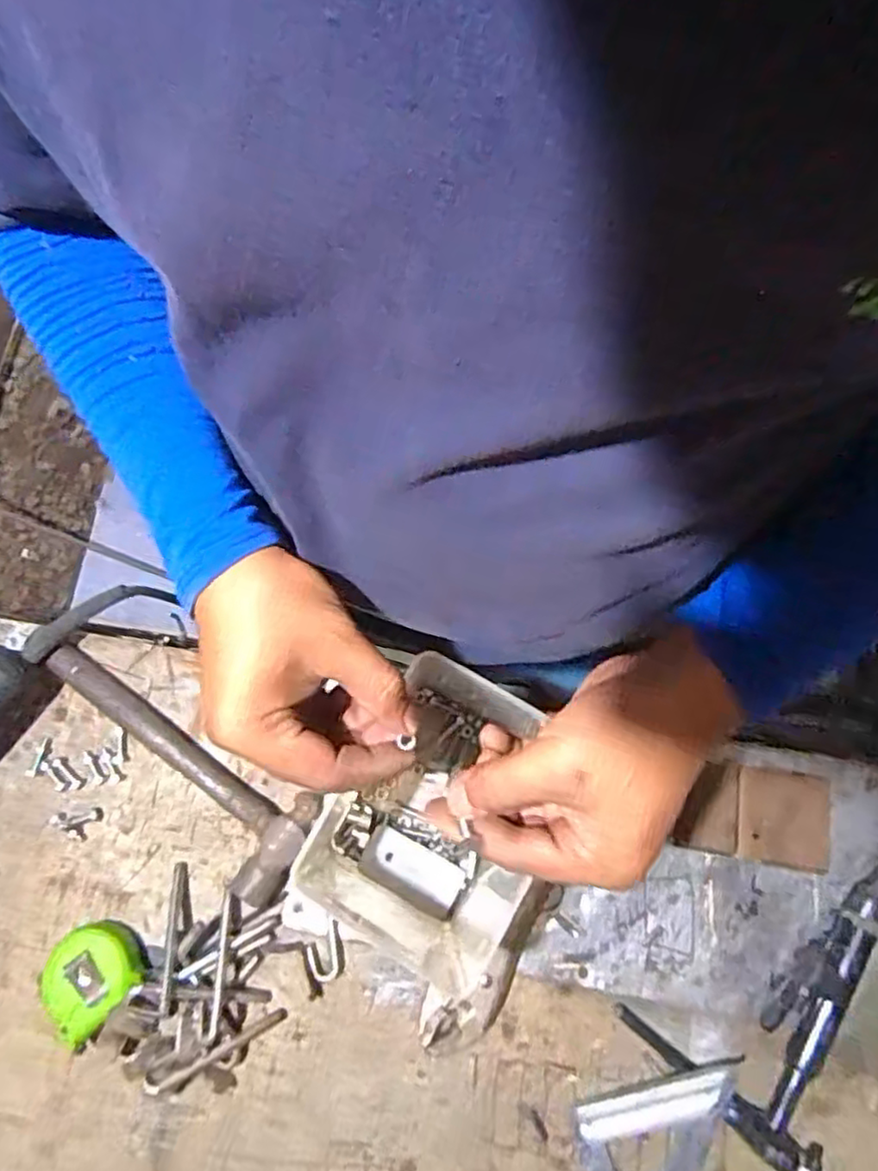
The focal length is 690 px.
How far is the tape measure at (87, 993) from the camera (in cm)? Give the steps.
Edge pixels: (140, 937), (55, 1035)
True size parallel to the image plane ~ 9.4 cm
Size in the image = sqrt((140 - 55)**2 + (1035 - 937)**2) = 130 px
Distance = focal length * true size / size in the image = 690 * 9.4 / 130 = 49.9 cm
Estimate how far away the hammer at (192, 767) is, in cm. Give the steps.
Edge pixels: (63, 645), (275, 900)
True size parallel to the image plane ~ 26.4 cm
Size in the image = sqrt((275 - 63)**2 + (900 - 645)**2) = 332 px
Distance = focal length * true size / size in the image = 690 * 26.4 / 332 = 54.9 cm
